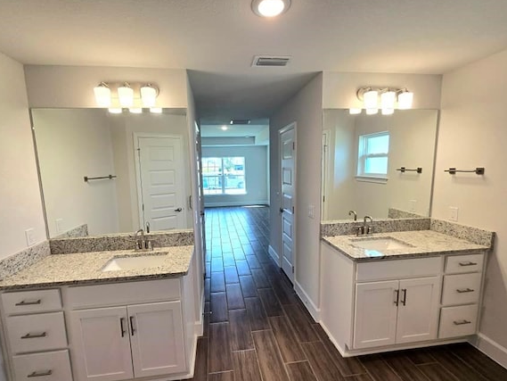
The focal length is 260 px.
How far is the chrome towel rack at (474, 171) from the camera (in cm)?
223.3
